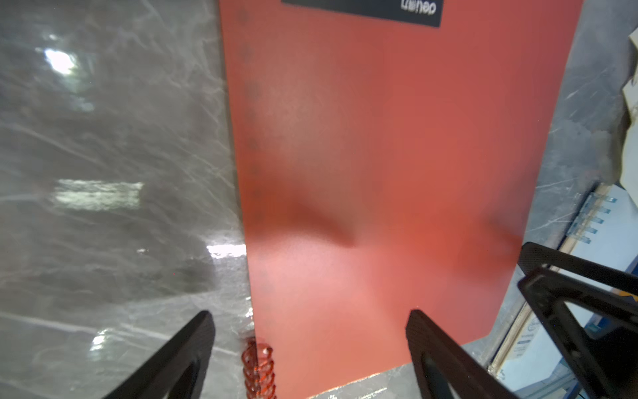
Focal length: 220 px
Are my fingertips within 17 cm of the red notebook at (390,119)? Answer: Yep
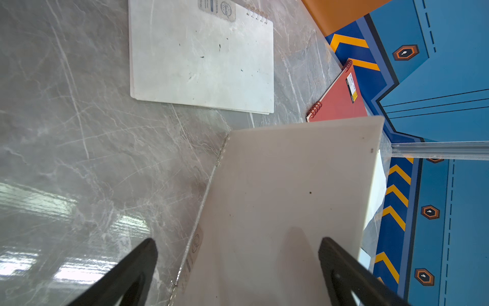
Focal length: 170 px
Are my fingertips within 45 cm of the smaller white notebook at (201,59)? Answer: Yep
